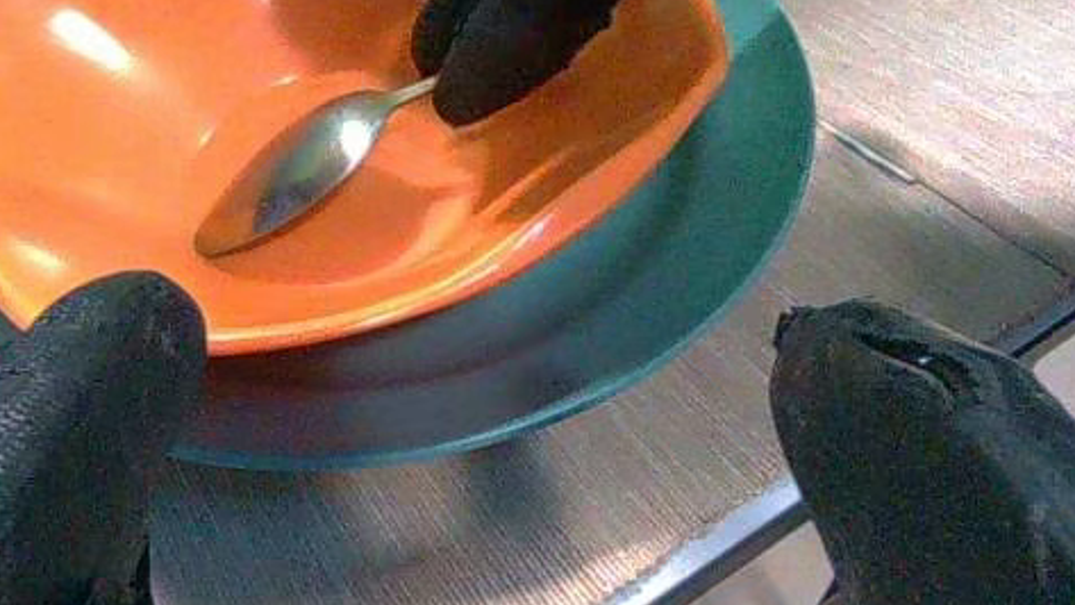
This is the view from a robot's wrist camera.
Q1. Before I go further, how long is the spoon @ column 319, row 155?
A1. 69 millimetres.

